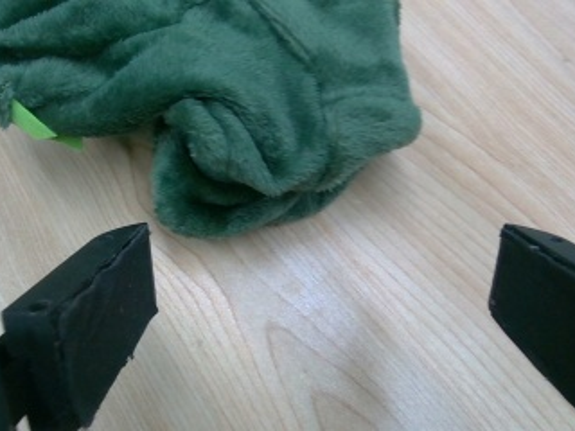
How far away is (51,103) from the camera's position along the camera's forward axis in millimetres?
126

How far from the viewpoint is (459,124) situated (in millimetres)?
188

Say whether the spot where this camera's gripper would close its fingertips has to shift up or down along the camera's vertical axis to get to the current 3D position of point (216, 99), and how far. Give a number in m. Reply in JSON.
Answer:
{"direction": "up", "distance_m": 0.042}

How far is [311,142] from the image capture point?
124 millimetres

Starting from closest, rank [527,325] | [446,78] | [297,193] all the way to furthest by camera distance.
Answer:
1. [527,325]
2. [297,193]
3. [446,78]

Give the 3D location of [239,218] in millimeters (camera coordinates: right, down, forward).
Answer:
(-17, 1, 137)

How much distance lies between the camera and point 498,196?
0.573 feet

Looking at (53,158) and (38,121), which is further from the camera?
(53,158)

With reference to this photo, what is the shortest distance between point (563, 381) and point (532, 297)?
0.016m

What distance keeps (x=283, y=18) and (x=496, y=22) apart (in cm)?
15.5

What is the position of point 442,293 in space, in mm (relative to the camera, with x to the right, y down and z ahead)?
(62, 31, 155)

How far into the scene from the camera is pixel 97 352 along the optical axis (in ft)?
0.225

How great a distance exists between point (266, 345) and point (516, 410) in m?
0.094

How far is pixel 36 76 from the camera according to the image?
0.124 metres

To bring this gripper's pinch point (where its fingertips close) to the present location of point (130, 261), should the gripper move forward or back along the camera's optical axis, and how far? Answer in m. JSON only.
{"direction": "back", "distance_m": 0.032}

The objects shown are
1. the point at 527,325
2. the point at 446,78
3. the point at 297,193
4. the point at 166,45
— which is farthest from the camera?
the point at 446,78

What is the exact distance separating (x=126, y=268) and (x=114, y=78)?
70 mm

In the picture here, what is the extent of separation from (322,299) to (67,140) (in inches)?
4.27

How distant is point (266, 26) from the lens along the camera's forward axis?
0.427 feet

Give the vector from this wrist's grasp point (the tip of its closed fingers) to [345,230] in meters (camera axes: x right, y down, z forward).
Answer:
(0.015, -0.002, 0.049)

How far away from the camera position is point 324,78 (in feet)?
0.425

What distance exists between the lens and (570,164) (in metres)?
0.185

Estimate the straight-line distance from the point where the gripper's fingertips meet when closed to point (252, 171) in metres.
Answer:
0.029

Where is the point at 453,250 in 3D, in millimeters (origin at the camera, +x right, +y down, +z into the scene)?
(70, 15, 163)

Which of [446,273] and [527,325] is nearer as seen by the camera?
[527,325]

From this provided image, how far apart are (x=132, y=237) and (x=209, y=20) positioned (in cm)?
8.4

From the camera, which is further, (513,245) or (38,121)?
(38,121)
